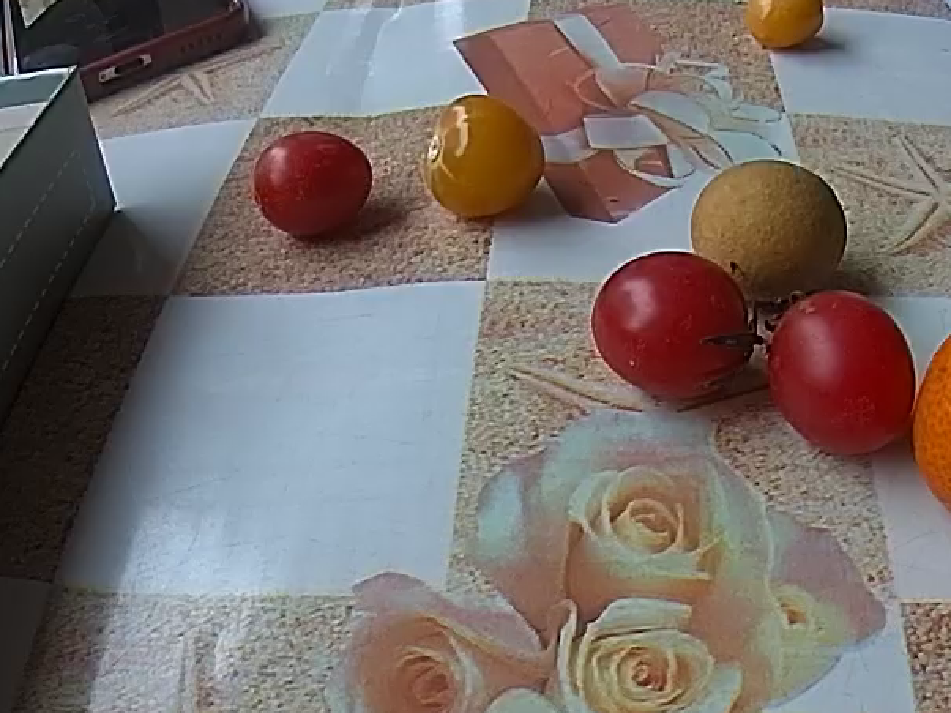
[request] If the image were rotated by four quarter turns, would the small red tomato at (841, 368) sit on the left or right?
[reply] right
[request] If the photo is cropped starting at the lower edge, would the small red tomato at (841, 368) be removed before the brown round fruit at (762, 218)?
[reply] yes
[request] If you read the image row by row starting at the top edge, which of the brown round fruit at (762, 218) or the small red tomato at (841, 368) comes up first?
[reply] the brown round fruit
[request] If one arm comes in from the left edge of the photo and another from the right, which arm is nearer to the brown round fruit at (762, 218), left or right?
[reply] right
